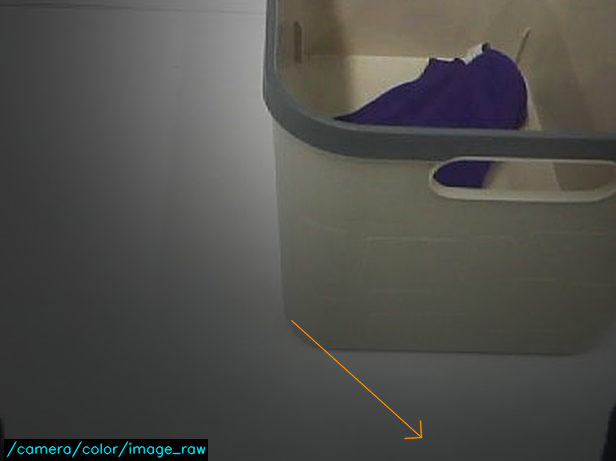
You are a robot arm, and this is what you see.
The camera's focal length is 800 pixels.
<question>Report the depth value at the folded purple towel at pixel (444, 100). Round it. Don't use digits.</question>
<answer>sixty-four centimetres</answer>
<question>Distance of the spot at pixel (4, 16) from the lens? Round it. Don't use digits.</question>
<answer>seventy-five centimetres</answer>
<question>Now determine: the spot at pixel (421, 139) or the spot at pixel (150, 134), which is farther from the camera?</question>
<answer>the spot at pixel (150, 134)</answer>
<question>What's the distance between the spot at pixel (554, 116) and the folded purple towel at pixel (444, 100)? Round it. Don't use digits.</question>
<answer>ten centimetres</answer>
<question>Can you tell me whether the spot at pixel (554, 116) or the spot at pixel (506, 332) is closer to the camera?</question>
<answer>the spot at pixel (506, 332)</answer>
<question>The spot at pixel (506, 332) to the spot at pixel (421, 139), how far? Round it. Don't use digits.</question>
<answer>twenty centimetres</answer>
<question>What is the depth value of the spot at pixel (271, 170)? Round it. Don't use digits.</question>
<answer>sixty-four centimetres</answer>
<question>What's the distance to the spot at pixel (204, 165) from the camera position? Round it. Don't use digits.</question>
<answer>sixty-four centimetres</answer>
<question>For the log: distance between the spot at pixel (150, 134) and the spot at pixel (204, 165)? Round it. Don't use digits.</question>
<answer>six centimetres</answer>
